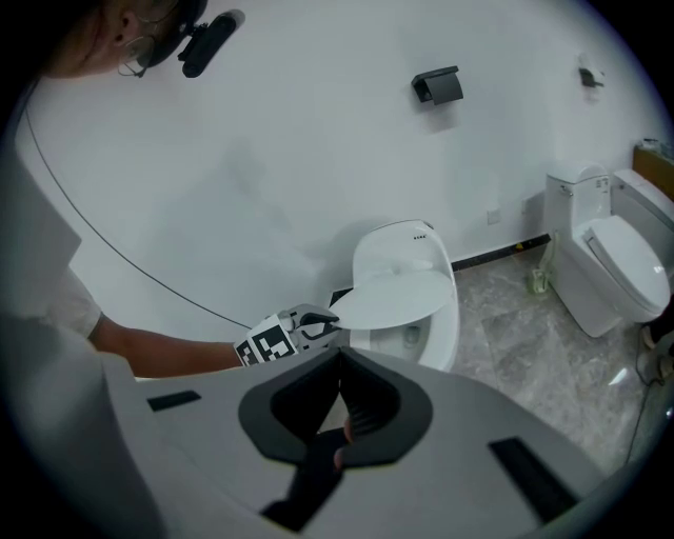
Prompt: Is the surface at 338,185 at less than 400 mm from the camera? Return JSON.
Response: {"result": false}

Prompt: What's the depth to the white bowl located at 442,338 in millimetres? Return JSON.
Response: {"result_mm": 394}

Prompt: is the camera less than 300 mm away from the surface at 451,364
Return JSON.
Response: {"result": false}

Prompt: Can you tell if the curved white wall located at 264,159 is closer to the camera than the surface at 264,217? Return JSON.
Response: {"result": true}

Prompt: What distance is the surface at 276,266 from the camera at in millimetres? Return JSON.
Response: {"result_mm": 955}

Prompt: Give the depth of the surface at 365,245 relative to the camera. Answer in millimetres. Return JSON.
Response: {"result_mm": 668}

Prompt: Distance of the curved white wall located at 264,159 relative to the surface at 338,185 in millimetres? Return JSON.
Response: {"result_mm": 423}

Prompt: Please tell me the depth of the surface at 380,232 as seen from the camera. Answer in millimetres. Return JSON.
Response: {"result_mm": 625}

